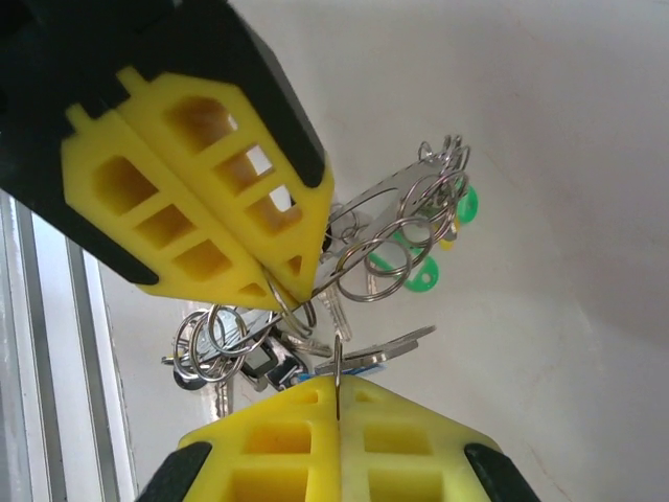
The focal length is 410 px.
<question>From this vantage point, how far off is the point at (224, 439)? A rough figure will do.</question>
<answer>6 cm</answer>
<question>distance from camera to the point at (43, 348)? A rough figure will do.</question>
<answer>24 cm</answer>
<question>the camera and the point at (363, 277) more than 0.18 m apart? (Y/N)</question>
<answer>Y</answer>
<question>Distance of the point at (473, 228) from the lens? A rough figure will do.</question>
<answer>24 cm</answer>
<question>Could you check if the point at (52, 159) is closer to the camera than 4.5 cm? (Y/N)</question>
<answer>N</answer>
